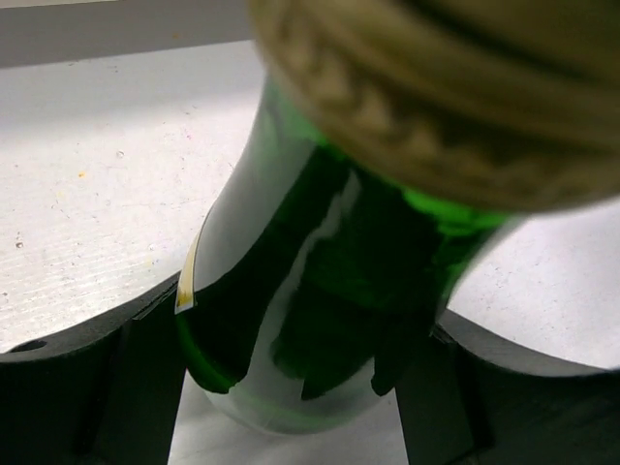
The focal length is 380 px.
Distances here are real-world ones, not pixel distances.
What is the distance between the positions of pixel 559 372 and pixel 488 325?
0.562 ft

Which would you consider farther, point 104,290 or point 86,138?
point 86,138

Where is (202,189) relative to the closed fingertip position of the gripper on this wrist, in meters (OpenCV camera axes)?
(-0.050, -0.042, 0.053)

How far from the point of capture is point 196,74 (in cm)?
22.9

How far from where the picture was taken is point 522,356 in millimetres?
72

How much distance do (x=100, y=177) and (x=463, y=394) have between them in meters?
0.191

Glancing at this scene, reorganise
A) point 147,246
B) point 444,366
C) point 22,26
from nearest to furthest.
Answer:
point 444,366 < point 147,246 < point 22,26

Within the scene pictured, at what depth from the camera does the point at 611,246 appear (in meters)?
0.248

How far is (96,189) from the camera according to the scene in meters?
0.190

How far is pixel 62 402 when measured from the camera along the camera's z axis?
0.065 m

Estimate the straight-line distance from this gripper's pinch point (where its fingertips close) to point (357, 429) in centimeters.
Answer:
8.2

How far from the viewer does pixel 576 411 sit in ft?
0.156

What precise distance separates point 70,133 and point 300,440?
19.2cm

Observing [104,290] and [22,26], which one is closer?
[104,290]

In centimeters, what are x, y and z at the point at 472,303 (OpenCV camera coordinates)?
(9.1, 3.8, 21.1)

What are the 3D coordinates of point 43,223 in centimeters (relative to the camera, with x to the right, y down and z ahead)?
(-12.6, -0.6, 17.9)

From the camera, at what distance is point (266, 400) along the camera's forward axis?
10.8 cm

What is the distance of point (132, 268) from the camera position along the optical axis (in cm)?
18.0

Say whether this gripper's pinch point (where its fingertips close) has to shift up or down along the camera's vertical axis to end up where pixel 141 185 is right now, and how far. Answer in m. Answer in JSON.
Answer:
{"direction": "up", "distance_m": 0.043}

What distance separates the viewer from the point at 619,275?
9.47 inches

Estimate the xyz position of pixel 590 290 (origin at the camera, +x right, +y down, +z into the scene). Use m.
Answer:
(0.174, 0.034, 0.231)

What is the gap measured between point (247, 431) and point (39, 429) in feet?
0.385

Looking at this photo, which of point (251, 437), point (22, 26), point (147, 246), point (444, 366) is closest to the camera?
point (444, 366)

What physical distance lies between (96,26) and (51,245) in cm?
13.9

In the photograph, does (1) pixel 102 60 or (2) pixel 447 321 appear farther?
(1) pixel 102 60

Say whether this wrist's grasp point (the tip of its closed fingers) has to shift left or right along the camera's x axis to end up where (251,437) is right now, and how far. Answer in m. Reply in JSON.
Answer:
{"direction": "left", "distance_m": 0.019}

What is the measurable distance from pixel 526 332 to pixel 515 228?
64 mm
